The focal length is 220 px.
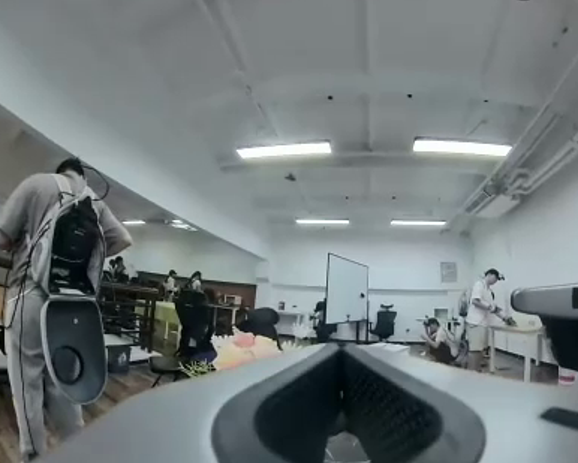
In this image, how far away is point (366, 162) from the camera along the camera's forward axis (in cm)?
351.1

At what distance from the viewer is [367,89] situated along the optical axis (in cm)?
253.4

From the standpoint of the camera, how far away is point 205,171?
4.084 meters

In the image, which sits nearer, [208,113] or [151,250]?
[208,113]

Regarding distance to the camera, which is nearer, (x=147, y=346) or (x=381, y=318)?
(x=147, y=346)

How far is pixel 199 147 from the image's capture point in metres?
3.870

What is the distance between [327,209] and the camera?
5.509m

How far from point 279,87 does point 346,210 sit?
3.387 meters

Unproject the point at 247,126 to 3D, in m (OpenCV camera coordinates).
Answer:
(-0.704, -1.691, 3.519)

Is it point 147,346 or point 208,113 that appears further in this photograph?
point 208,113

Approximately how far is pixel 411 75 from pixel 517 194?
2.685 metres

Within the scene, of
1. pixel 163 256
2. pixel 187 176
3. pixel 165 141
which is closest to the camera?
pixel 165 141

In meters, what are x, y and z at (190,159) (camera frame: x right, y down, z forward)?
(-1.693, -1.210, 3.727)

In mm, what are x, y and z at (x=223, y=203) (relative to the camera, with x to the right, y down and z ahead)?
(-1344, -581, 4648)

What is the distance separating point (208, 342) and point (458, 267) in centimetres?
579.0

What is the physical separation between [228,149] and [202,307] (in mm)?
2895

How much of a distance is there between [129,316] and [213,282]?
10.234 ft

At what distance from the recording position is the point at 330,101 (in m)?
2.825

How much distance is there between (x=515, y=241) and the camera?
2.917m

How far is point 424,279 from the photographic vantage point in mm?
4955

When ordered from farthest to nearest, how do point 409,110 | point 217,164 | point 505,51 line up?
point 217,164 → point 409,110 → point 505,51

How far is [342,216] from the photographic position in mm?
5654

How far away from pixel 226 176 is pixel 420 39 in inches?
158.86
